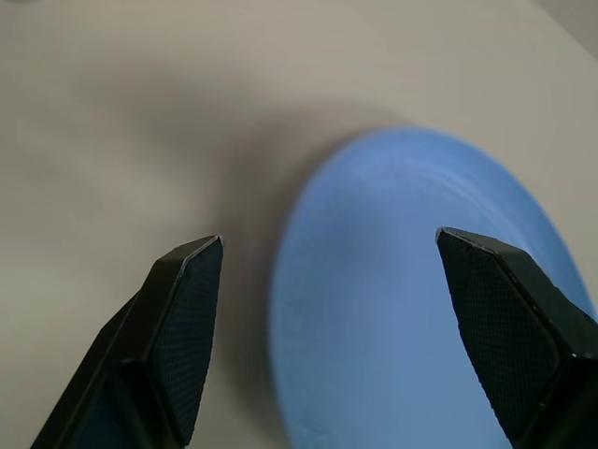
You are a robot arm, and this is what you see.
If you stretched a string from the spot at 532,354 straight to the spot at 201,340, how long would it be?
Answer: 0.064 metres
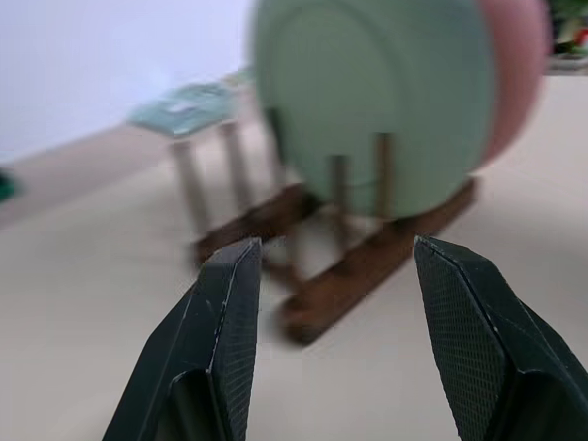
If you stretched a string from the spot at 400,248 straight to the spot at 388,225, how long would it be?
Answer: 0.018 metres
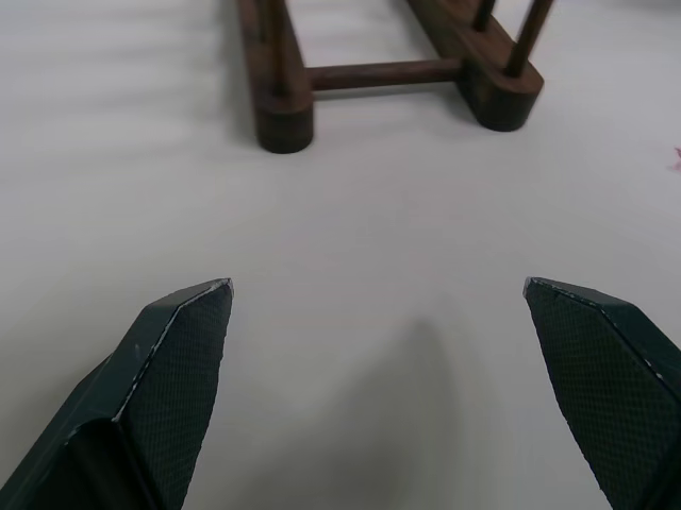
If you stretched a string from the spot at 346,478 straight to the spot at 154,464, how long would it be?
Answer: 0.050 metres
